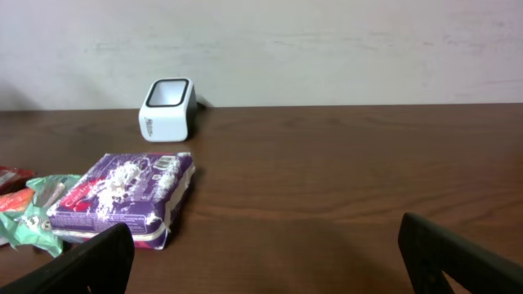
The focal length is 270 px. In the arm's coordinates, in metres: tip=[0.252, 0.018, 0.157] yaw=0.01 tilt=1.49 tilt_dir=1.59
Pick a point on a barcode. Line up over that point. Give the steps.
Barcode: at (166, 160)
Where the gripper would land: below the image
Gap right in the image ≈ -0.127 m
Gap up in the image ≈ 0.223 m
Image right, in the arm's axes = (cos(yaw), sin(yaw)) = (cos(0.01), sin(0.01)) = (1.000, 0.010)
Image up, in the arm's axes = (-sin(yaw), cos(yaw)) = (-0.010, 1.000)
Move = gap right × image right + gap up × image up = -0.127 × (1.000, 0.010) + 0.223 × (-0.010, 1.000) = (-0.129, 0.222) m
Target = tip + move = (0.252, 0.018) + (-0.129, 0.222) = (0.123, 0.240) m
Distance to move = √((-0.129)² + 0.222²) = 0.257 m
Lined up before moving (within 0.02 m)? 0.257 ≥ 0.02, so no
